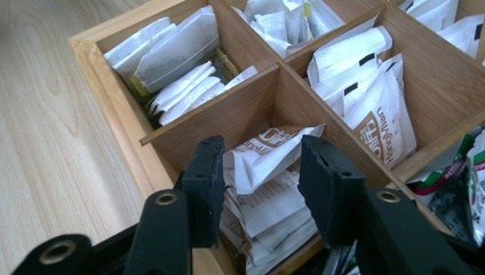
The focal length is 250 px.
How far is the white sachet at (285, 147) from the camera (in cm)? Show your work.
True span ≈ 4.5 cm
Edge pixels: (235, 175), (323, 126)
Apparent span = √((323 − 235)² + (175 − 126)²) = 101 px
Depth = focal length × true span ÷ apparent span = 250 × 4.5 ÷ 101 = 11.1 cm
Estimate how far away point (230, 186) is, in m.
0.119
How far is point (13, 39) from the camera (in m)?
0.239
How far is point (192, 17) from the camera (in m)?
0.136
